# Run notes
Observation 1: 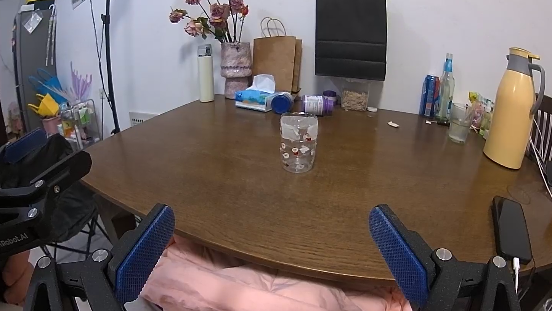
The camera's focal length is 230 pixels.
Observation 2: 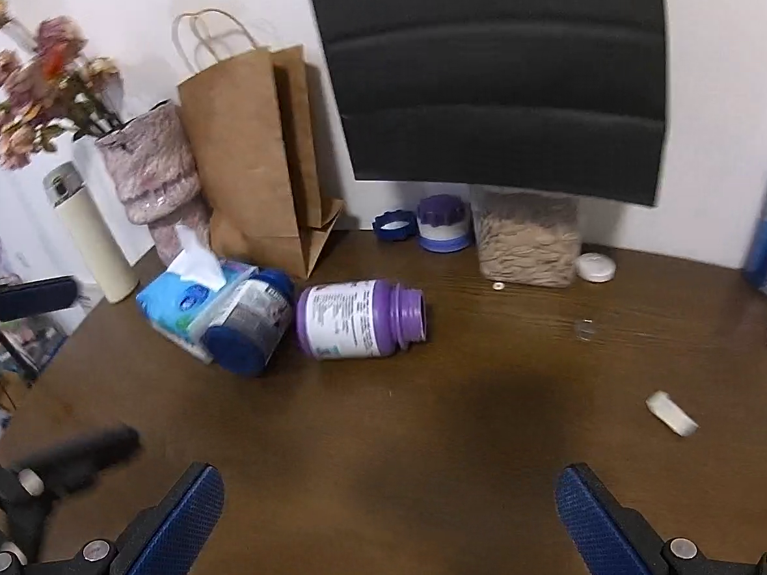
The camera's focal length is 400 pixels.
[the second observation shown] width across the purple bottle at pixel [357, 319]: 6 centimeters
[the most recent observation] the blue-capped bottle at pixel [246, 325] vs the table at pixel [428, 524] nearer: the table
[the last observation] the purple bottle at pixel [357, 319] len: 10 centimeters
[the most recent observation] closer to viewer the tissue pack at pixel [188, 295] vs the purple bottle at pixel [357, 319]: the purple bottle
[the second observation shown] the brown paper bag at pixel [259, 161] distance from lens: 38 centimeters
